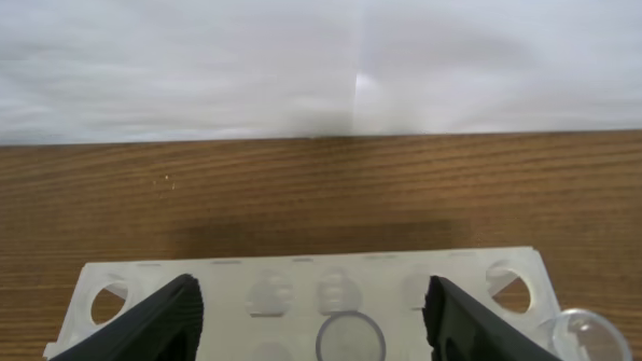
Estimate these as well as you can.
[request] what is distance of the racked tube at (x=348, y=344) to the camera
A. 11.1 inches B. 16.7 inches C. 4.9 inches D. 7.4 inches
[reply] C
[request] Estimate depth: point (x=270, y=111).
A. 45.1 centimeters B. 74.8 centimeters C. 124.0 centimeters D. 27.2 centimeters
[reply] D
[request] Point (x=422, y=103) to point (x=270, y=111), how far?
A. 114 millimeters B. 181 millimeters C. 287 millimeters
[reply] A
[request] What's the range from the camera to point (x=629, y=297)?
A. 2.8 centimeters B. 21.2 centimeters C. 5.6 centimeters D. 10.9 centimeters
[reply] B
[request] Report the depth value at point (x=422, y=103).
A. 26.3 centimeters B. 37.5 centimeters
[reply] A
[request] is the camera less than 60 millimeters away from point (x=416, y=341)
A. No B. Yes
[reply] A
